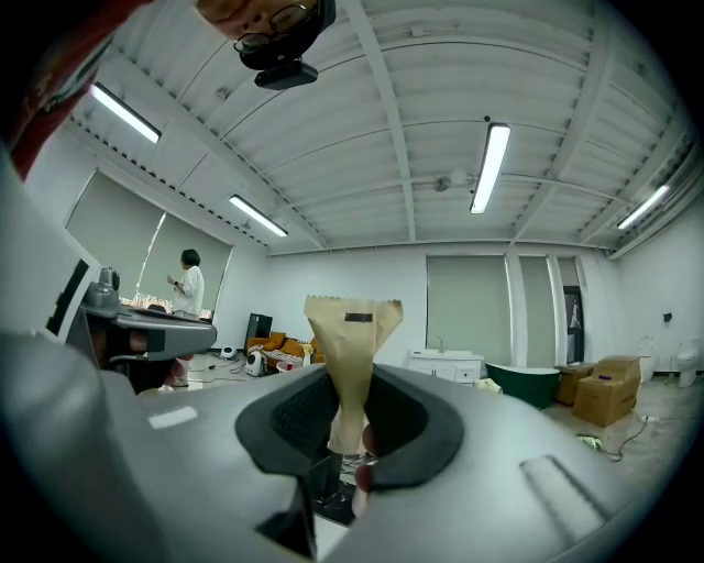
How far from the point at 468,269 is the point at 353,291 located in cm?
219.6

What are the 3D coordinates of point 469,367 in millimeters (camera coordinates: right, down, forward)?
(1558, 1145, 1813)

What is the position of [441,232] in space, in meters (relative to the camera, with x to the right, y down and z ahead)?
(1.599, -0.898, 2.715)

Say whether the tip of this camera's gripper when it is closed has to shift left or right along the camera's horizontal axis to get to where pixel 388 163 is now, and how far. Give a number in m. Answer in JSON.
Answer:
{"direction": "right", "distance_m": 0.416}

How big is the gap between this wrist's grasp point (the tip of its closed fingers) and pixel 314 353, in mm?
2175

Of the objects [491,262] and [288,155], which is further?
[491,262]

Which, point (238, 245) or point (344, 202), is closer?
point (344, 202)

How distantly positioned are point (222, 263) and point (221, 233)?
2.275 ft

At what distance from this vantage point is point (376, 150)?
1.479 meters

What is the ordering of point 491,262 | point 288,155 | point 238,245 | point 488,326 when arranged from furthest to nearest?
point 238,245
point 491,262
point 488,326
point 288,155

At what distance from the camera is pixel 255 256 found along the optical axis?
3.996 meters

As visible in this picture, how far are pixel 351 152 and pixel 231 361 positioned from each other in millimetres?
3955

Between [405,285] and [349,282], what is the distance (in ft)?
3.599

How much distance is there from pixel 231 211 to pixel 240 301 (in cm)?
211.7

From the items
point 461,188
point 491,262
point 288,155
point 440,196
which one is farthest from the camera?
point 491,262

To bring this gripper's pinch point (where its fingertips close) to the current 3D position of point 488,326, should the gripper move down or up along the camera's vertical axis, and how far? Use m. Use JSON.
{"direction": "down", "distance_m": 0.688}

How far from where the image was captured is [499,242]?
8.243ft

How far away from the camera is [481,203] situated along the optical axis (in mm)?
1550

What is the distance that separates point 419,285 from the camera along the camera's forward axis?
283.6 cm

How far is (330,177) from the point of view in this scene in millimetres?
1919

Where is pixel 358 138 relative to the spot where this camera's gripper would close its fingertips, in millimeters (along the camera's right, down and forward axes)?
(61, -1509, 1255)

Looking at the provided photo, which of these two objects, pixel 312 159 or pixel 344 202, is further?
pixel 344 202

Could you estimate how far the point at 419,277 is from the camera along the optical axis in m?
2.873

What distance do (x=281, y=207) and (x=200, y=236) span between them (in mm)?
2213

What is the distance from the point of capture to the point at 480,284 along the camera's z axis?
8.305ft

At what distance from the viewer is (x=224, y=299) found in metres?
3.276

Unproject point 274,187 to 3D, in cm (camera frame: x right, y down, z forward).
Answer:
(-113.9, -138.4, 209.6)
